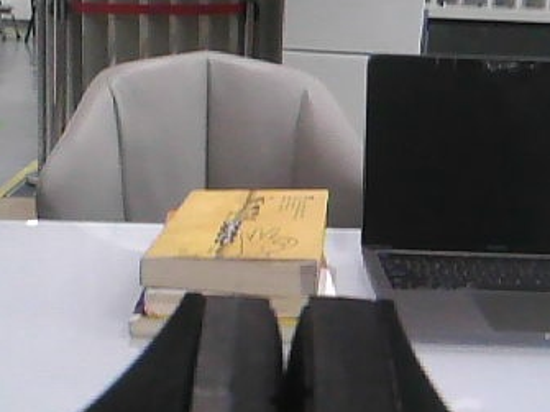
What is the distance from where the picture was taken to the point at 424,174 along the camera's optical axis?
0.848 meters

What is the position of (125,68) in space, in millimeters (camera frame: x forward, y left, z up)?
(1189, 221, 204)

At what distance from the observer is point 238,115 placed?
1.213 m

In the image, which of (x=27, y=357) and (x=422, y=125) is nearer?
(x=27, y=357)

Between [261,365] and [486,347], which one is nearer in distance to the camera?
[261,365]

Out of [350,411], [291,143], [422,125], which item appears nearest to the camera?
[350,411]

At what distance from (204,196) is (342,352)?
0.726 m

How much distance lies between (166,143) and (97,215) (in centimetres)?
15.3

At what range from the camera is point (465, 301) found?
724 millimetres

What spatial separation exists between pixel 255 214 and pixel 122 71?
50.9cm

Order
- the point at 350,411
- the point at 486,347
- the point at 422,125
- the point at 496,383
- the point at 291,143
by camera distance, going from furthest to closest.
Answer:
1. the point at 291,143
2. the point at 422,125
3. the point at 486,347
4. the point at 496,383
5. the point at 350,411

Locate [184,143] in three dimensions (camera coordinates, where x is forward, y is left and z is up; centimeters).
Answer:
(120.9, 13.6, 9.4)

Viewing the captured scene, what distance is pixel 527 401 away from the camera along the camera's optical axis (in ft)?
1.894

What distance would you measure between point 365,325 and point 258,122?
1.107m

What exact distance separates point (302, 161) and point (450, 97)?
38.5cm

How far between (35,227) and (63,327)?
0.890 feet

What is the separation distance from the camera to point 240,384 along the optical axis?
9.7 centimetres

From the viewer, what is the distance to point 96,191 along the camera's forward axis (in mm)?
1119

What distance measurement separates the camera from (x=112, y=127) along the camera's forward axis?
1.148 meters

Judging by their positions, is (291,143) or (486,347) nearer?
(486,347)

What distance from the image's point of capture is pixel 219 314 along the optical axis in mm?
115

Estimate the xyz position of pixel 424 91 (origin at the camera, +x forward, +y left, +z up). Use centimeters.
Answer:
(83.5, -15.6, 12.0)

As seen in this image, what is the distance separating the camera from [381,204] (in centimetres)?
85.0
